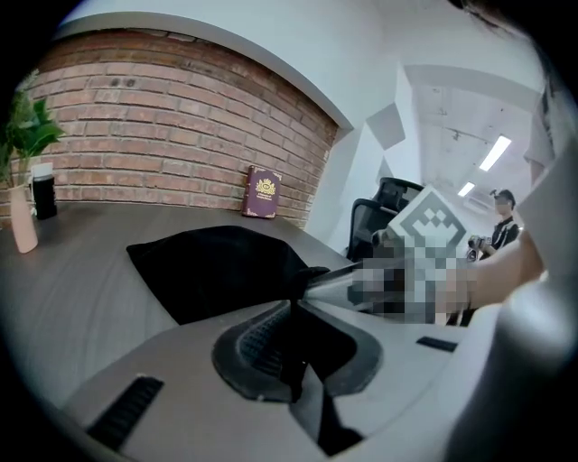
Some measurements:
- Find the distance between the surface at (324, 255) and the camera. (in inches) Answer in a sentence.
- Looking through the camera, the surface at (324, 255) is about 17.8 inches away.
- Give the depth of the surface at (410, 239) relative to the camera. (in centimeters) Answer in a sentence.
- Seen from the camera, the surface at (410, 239) lies at a depth of 9.1 centimeters.
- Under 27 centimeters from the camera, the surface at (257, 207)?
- no
